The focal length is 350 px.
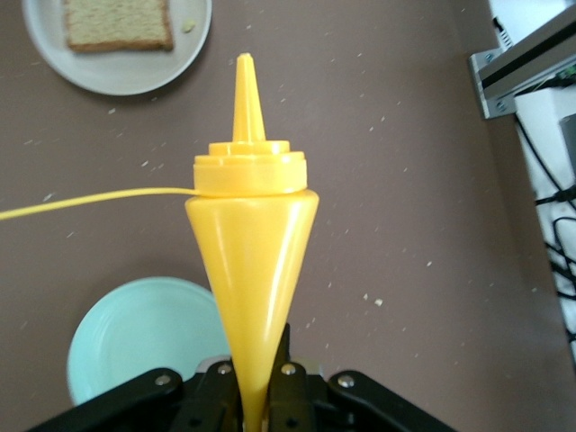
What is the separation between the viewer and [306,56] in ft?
1.354

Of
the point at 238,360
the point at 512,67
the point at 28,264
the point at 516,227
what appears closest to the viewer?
the point at 238,360

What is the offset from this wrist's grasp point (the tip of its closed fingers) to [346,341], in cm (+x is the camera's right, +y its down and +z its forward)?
(7.8, 9.0, 25.4)

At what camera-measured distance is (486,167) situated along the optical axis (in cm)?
42.5

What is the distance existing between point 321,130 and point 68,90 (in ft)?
0.977

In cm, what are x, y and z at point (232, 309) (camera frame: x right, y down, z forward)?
(-1.8, 2.8, 10.8)

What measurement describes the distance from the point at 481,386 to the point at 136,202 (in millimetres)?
475

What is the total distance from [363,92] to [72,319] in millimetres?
434

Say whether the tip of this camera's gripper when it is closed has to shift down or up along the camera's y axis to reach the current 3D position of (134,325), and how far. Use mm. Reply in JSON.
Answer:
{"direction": "down", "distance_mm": 65}

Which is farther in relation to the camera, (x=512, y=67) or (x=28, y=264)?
(x=28, y=264)

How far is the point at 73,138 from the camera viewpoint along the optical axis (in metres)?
0.401

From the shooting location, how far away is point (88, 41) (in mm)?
380

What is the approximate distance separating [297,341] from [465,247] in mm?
235

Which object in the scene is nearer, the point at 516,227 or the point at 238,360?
the point at 238,360

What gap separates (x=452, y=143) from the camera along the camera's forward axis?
0.423 metres

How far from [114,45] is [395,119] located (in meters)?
0.333

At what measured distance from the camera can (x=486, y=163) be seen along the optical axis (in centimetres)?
42.5

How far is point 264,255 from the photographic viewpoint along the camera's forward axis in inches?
4.14

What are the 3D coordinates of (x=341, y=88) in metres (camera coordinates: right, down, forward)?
(0.061, -0.154, 0.415)

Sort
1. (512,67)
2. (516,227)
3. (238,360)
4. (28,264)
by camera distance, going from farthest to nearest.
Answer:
(516,227), (28,264), (512,67), (238,360)

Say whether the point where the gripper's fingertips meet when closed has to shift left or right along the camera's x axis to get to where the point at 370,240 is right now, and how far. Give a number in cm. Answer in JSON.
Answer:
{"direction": "right", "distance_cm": 10.7}

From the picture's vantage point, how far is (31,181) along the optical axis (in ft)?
1.307

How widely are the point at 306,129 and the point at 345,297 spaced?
206mm

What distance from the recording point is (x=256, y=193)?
105 millimetres

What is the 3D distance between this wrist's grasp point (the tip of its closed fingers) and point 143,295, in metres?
0.279

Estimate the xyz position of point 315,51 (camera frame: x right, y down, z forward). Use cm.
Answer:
(3.0, -19.8, 41.3)
